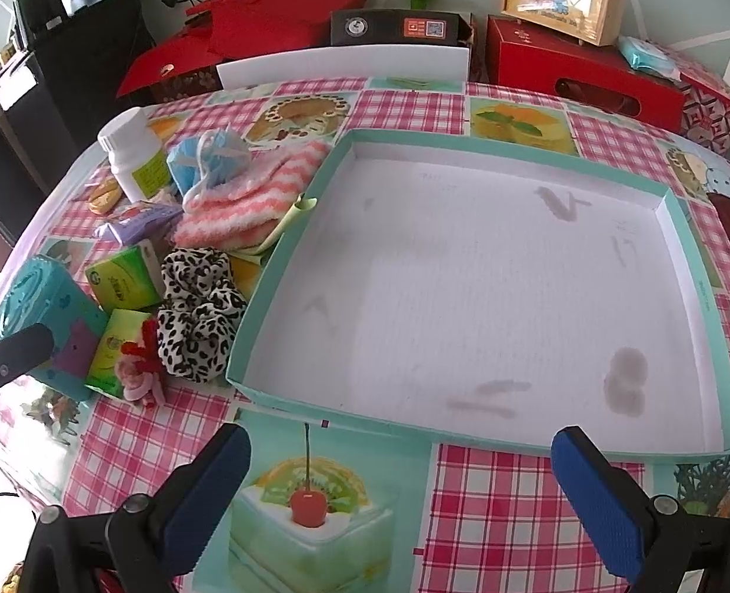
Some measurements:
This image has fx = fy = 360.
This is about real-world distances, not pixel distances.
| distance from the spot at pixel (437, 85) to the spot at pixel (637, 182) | 0.26m |
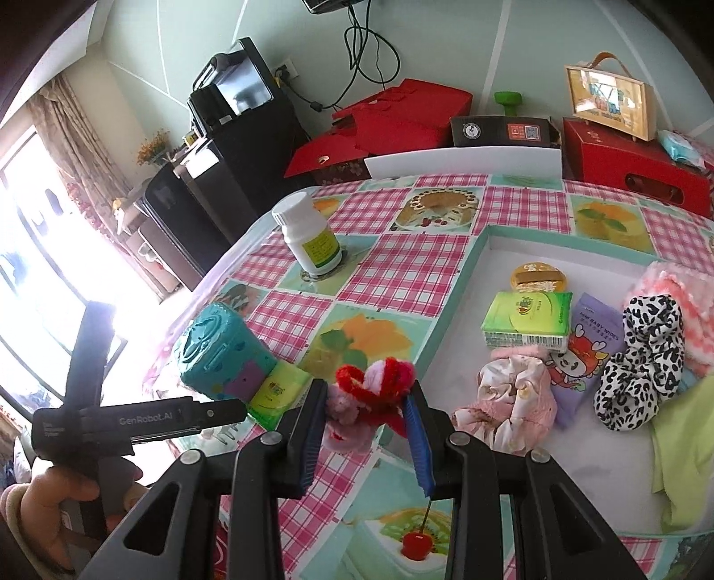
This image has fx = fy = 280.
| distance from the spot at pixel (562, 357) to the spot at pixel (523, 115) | 0.69m |
